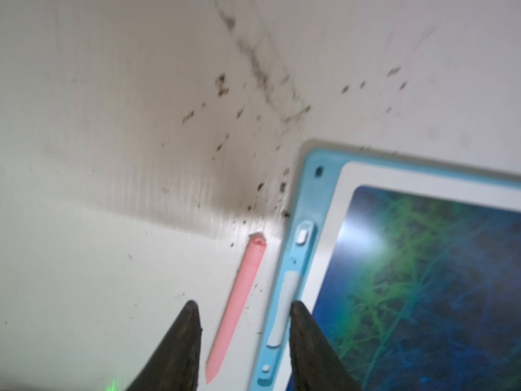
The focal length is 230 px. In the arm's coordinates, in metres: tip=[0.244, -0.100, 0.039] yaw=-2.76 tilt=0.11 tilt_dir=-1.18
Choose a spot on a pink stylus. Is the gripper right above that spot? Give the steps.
Pink stylus: pixel (257, 244)
Going straight down, the gripper lands at: (246, 263)
Gap right in the image ≈ 0.006 m
Gap up in the image ≈ 0.012 m
Image right, in the arm's axes = (cos(yaw), sin(yaw)) = (cos(-2.76), sin(-2.76)) = (-0.928, -0.372)
Image up, in the arm's axes = (-sin(yaw), cos(yaw)) = (0.372, -0.928)
Move = gap right * image right + gap up * image up = 0.006 * (-0.928, -0.372) + 0.012 * (0.372, -0.928) = (-0.001, -0.013) m
New position = tip + move = (0.244, -0.100) + (-0.001, -0.013) = (0.243, -0.113) m
Length of the move = sqrt((-0.001)^2 + (-0.013)^2) = 0.013 m
Lined up (within 0.02 m)? 0.013 < 0.02, so yes
